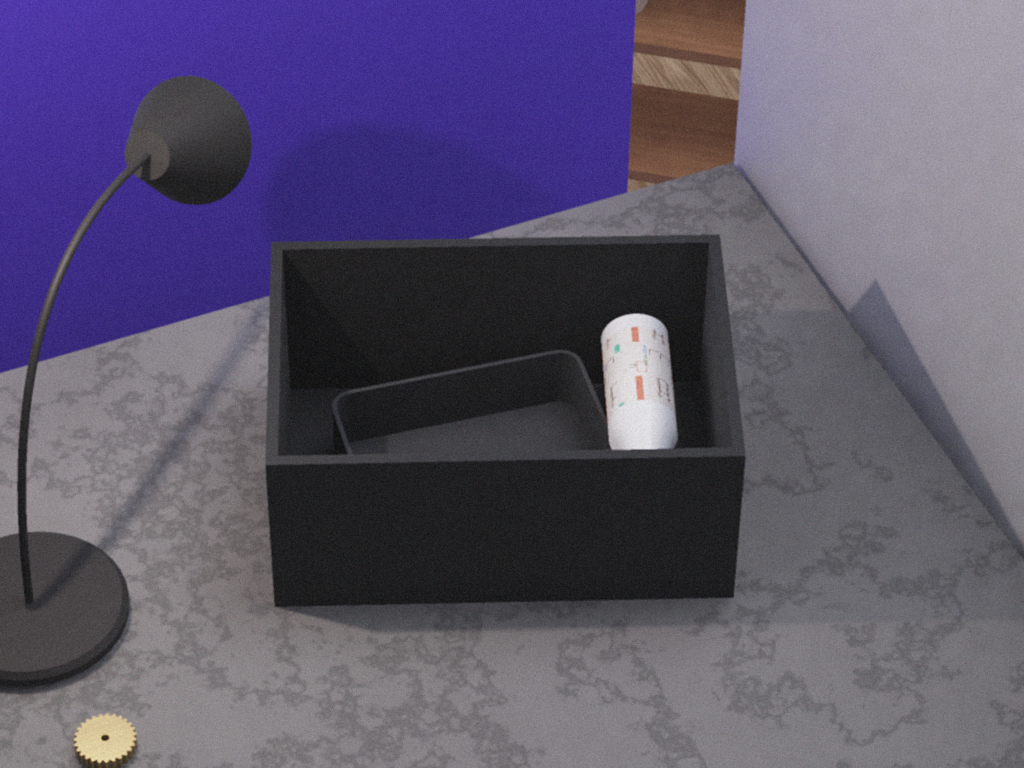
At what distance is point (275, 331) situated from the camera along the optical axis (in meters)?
2.692

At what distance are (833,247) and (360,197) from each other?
1.802 ft

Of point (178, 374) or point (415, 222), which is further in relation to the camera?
point (415, 222)

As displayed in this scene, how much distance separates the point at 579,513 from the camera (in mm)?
2637

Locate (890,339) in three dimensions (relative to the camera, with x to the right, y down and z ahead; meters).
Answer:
(0.335, -0.039, 2.897)

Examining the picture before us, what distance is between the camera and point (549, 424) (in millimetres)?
2848

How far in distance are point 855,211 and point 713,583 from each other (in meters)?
0.392

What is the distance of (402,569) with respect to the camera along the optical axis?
267.7cm

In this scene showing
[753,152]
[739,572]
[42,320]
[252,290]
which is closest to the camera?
[42,320]

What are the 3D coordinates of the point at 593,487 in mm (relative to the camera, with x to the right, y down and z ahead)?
(65, 83, 2616)

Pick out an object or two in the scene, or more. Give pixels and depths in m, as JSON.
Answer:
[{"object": "gear", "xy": [105, 742], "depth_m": 2.588}]

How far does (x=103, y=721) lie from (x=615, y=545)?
0.435 metres

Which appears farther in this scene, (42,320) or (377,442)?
(377,442)

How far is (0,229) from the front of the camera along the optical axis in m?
3.111

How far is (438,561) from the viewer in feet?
8.766

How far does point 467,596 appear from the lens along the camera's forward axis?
8.871 feet

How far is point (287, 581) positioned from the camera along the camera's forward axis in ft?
8.803

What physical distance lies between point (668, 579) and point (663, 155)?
128.3 centimetres
